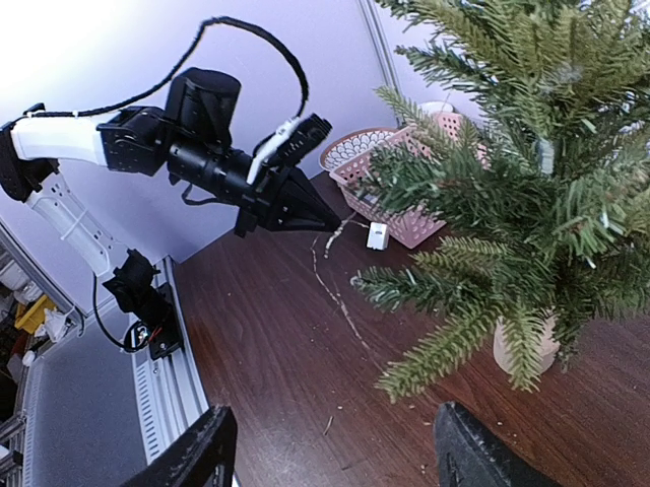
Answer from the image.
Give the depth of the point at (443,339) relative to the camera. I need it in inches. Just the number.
5.8

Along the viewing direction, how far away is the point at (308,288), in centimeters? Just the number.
54.0

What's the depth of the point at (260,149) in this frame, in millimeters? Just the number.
331

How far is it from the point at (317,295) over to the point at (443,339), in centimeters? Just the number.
38.1

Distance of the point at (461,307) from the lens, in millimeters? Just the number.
161

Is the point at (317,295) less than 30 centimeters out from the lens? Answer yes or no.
No

